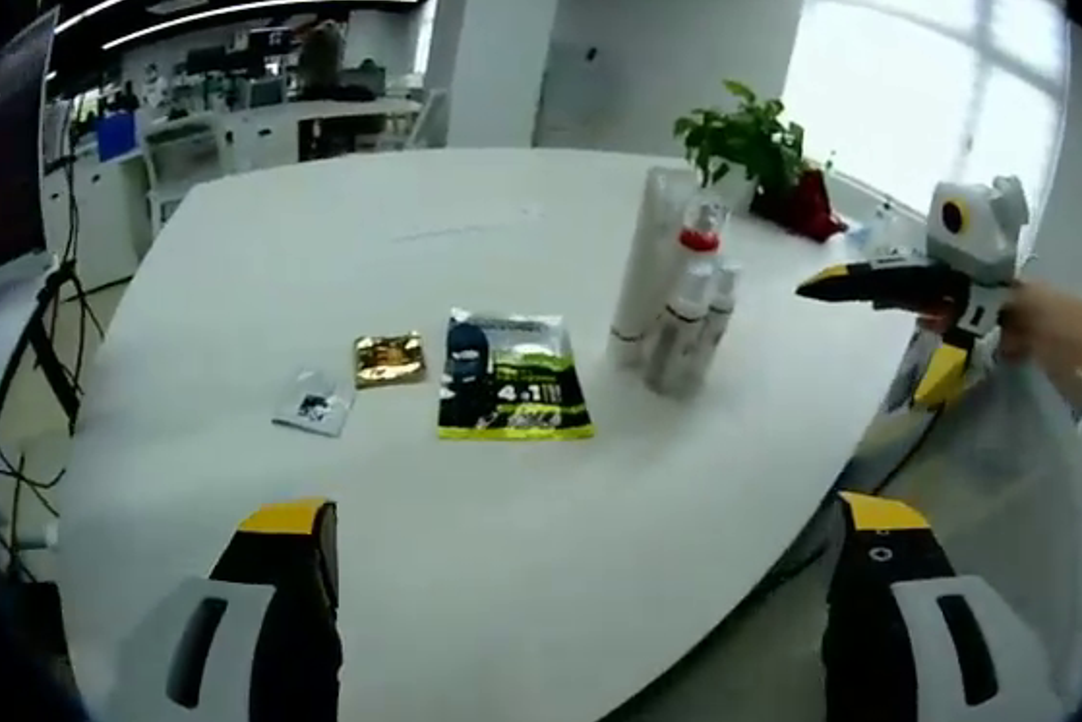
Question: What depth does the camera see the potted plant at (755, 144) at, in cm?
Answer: 91.0

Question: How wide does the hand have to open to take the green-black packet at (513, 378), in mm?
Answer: 118

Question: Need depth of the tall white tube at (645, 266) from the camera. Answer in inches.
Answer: 13.1

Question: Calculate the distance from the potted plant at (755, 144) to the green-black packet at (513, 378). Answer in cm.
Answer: 90.3

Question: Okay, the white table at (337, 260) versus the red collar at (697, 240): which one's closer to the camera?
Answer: red collar

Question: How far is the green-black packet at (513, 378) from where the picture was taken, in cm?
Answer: 34.4

